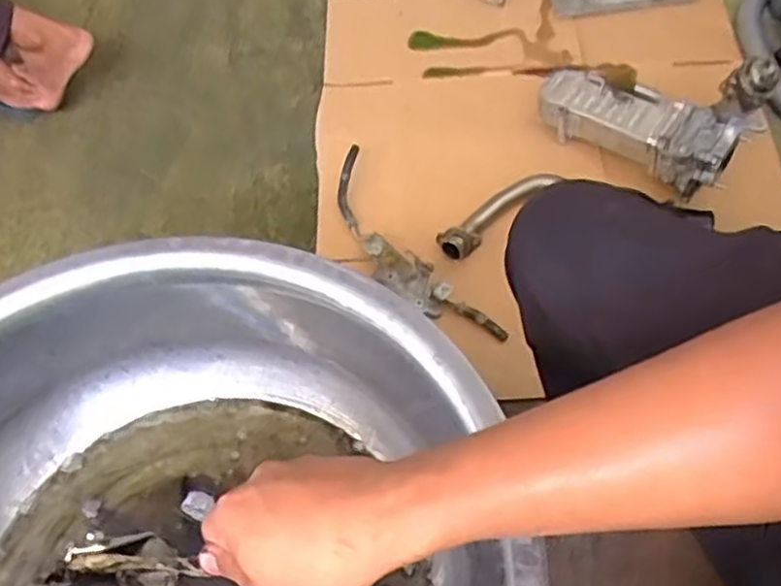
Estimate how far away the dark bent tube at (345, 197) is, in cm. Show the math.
Opposite edges: (354, 144), (355, 236)
True size ≈ 15.5 cm
Size in pixels = sqrt((355 - 354)^2 + (236 - 144)^2) = 92 px
Focal length ≈ 730 px
Distance = focal length * true size / size in pixels = 730 * 15.5 / 92 = 123.0 cm
